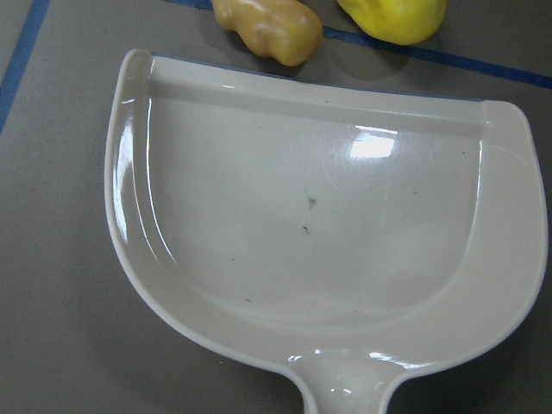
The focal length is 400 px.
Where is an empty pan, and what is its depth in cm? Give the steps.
Pixel: (318, 233)
Endpoints: (299, 390), (341, 89)
Span in pixels = √((341 − 299)² + (390 − 89)²) = 304 px
Actual span ≈ 17.8 cm
Distance from the camera = focal length × actual span / span in pixels = 400 × 17.8 / 304 = 23.4 cm
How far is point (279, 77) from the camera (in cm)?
25.3
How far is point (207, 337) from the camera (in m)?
0.190
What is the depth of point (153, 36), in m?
0.250
